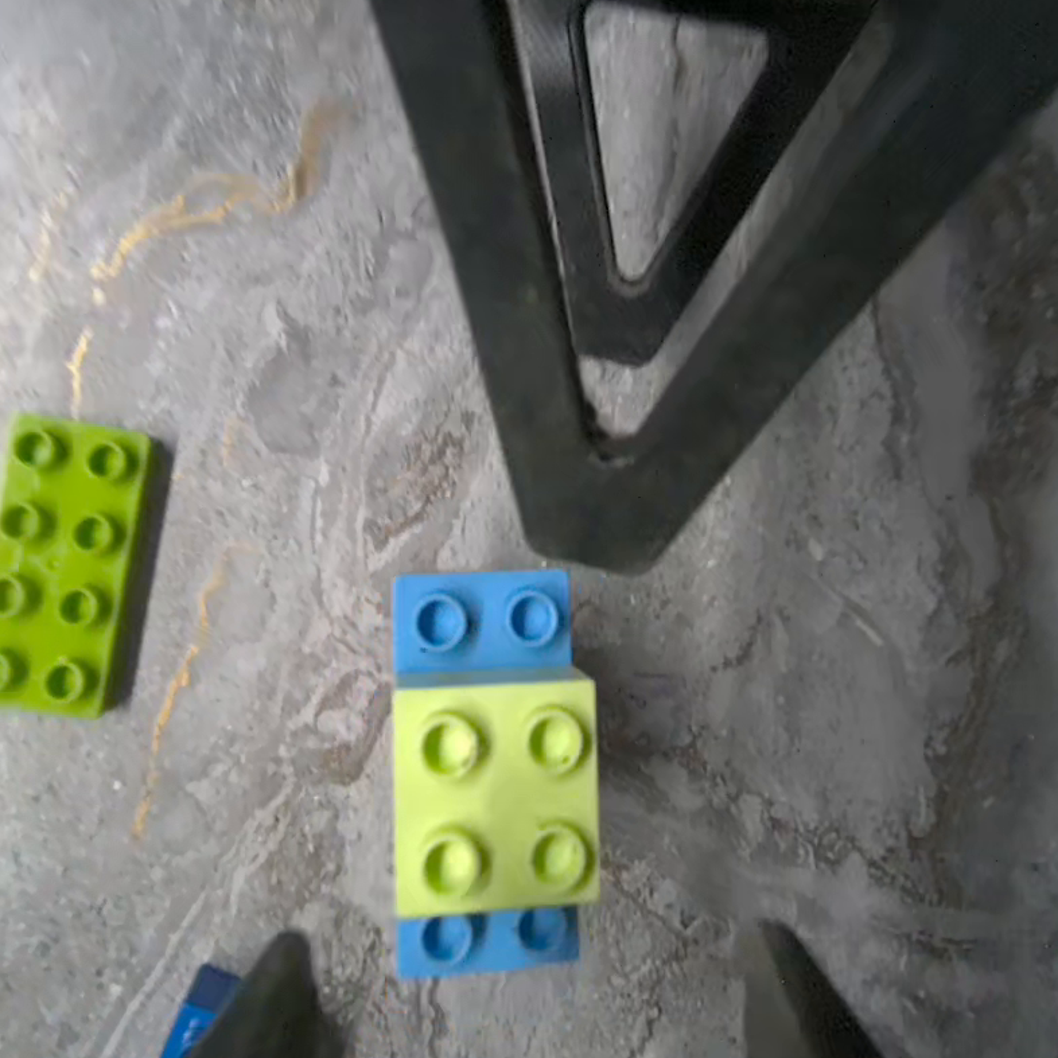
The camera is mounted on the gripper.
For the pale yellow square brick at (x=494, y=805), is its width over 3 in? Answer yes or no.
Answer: No.
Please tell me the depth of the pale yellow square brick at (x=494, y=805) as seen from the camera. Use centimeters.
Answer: 14.2
